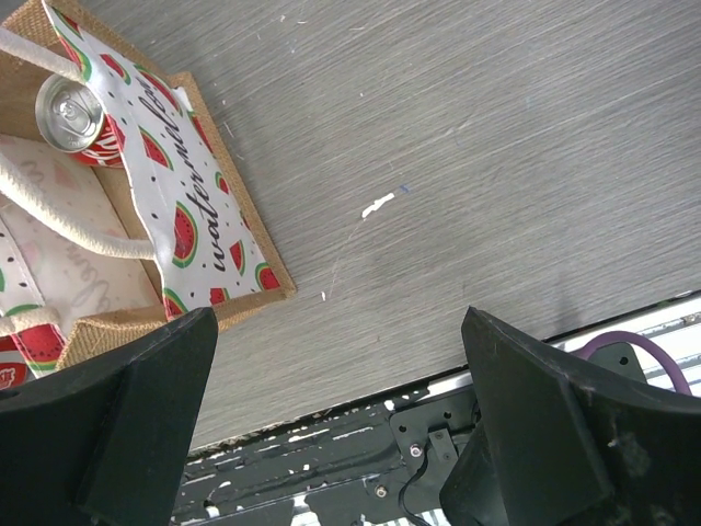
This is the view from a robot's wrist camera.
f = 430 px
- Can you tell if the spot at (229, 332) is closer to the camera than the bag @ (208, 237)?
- no
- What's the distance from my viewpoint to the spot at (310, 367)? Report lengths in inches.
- About 15.3 in.
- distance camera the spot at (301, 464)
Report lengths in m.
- Somewhere near 0.399 m.
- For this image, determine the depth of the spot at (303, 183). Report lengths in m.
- The camera is 0.373 m from the spot at (303, 183).
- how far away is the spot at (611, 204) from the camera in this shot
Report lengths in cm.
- It's roughly 32.3 cm from the lens.
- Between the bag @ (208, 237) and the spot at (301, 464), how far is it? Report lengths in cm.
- 23.4 cm or so.
